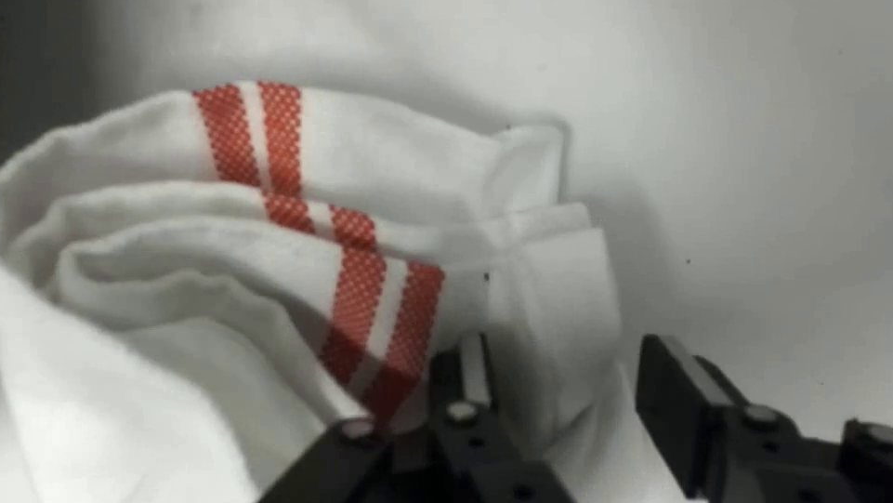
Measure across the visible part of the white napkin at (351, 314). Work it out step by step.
Physical span ≈ 13.9 cm
Opposite edges: (7, 393), (607, 257)
Span in the image = √((607 − 7)² + (393 − 257)²) = 615 px
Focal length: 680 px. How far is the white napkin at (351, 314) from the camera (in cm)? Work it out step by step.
Depth = focal length × physical span ÷ span in the image = 680 × 13.9 ÷ 615 = 15.4 cm
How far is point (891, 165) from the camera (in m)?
0.178
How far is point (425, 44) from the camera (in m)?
0.167
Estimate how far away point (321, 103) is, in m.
0.158
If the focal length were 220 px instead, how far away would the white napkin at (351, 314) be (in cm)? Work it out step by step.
Depth = focal length × physical span ÷ span in the image = 220 × 13.9 ÷ 615 = 5.0 cm
